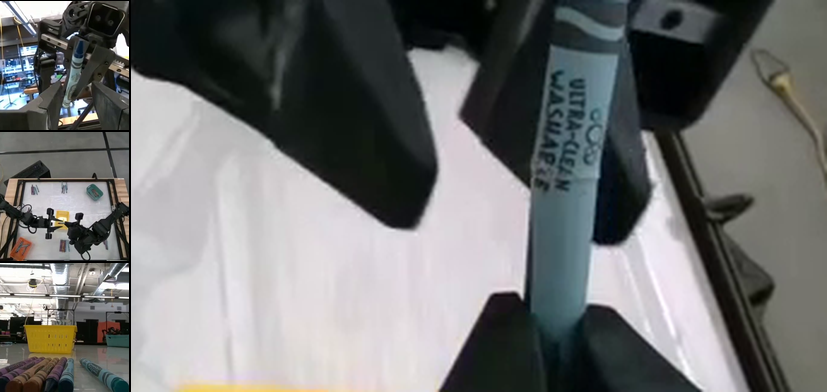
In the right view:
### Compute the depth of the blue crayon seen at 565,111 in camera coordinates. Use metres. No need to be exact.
0.10 m.

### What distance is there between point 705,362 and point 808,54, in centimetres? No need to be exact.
330 cm.

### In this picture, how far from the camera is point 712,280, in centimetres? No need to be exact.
72 cm.

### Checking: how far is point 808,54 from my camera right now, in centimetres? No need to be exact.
357 cm.

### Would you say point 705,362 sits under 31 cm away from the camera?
No.

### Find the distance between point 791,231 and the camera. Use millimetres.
2646 mm.

